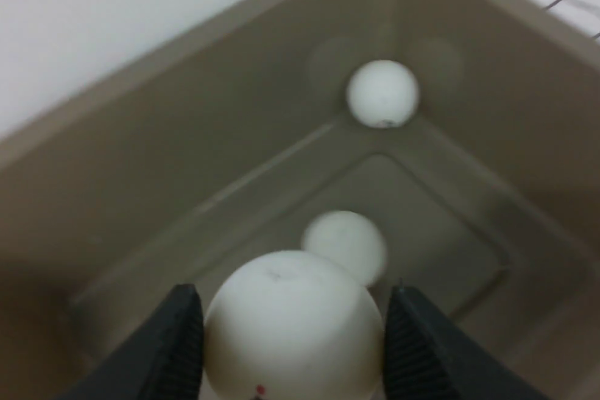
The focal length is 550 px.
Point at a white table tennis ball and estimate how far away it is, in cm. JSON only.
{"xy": [382, 90], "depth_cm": 29.9}
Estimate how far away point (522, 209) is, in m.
0.296
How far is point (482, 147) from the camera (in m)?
0.304
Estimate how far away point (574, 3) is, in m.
0.380
